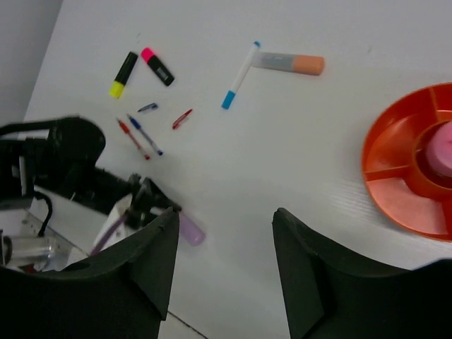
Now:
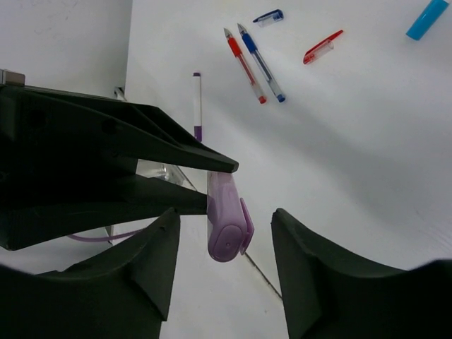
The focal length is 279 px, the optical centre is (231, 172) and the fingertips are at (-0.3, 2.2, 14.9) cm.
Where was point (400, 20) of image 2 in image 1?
[218, 101]
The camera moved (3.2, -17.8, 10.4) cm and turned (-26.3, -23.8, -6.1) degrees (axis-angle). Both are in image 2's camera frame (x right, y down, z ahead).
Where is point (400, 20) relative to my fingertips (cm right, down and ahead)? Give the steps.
In image 1: (218, 101)
Lens distortion: small
Corrected for the turn = (218, 101) rotated by (26.3, 23.8, 6.1) degrees = (376, -79)
Parallax in y = -79 - 20 = -99 px
Pixels from centre = -79 - 172 = -251 px
Depth = (focal length · move down - pixels from centre · move ahead) / parallax = (279 · (-17.8) - (-251) · 10.4) / (-99) = (-4966.2 - (-2610.4)) / (-99) = -2355.8 / (-99) = 23.8 cm
Right of the camera ≈ 14.7 cm
Down from the camera ≈ -13.2 cm
From the fingertips = (right, down, depth) - fingertips = (14.7, -13.2, 23.8) - (-0.3, 2.2, 14.9) = (15.0, -15.4, 8.9) cm
Between the fingers? no
